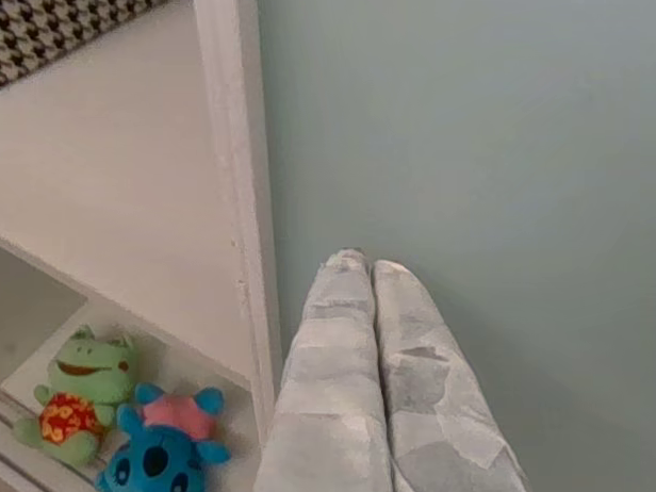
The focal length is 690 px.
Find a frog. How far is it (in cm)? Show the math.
Location: (93, 369)
Edge pixels: (47, 453), (114, 338)
Span in the image = sqrt((114 - 47)^2 + (453 - 338)^2) = 133 px
Actual span: about 17.9 cm
Depth = focal length * actual span / span in the image = 690 * 17.9 / 133 = 92.9 cm
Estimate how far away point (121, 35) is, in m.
0.71
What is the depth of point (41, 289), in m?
0.97
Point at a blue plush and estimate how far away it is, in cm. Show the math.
Location: (150, 480)
Edge pixels: (115, 453), (207, 491)
Span in the image = sqrt((207 - 115)^2 + (491 - 453)^2) = 100 px
Actual span: about 12.3 cm
Depth = focal length * actual span / span in the image = 690 * 12.3 / 100 = 84.9 cm
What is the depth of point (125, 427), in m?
0.88
